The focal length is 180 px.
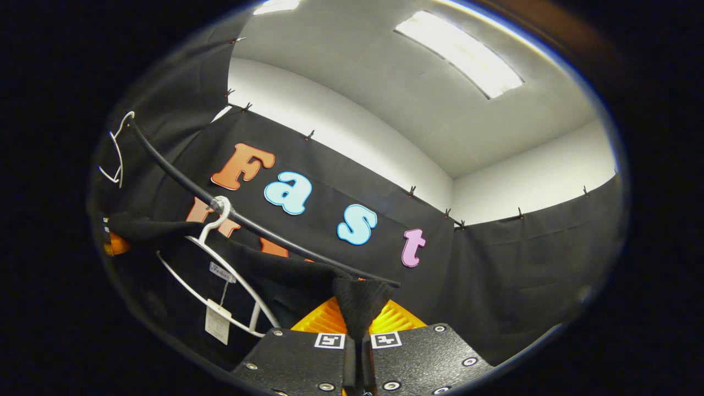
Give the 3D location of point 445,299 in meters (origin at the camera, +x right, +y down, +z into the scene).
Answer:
(0.598, 0.716, 0.858)

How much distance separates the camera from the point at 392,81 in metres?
1.511

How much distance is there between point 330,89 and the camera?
1823 mm

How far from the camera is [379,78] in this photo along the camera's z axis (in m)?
1.540

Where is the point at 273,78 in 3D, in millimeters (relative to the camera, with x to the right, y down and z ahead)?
(-854, -1482, 1266)

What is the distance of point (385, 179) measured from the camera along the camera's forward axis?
1123 mm

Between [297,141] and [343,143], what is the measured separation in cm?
77.2

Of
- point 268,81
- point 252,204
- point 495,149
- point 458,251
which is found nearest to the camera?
point 252,204

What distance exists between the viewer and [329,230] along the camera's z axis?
87.7 centimetres

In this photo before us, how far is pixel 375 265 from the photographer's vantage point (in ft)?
2.864

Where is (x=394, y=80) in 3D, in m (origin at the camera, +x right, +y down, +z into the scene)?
(0.457, -1.558, 1.494)

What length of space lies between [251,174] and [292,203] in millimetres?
305

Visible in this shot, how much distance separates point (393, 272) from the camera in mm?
887

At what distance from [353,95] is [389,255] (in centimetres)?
216.6

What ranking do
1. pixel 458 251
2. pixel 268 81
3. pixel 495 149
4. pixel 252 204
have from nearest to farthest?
pixel 252 204, pixel 458 251, pixel 268 81, pixel 495 149

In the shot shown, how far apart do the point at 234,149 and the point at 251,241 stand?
24.55 inches

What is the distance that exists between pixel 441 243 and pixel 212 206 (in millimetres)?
1246

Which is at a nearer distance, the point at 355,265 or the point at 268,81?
the point at 355,265

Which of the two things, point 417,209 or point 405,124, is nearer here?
point 417,209

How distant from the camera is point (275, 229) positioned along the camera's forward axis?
790 millimetres

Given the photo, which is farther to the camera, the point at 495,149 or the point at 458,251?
the point at 495,149

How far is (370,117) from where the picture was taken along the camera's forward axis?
2.034 meters

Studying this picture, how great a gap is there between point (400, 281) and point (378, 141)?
1.682 metres
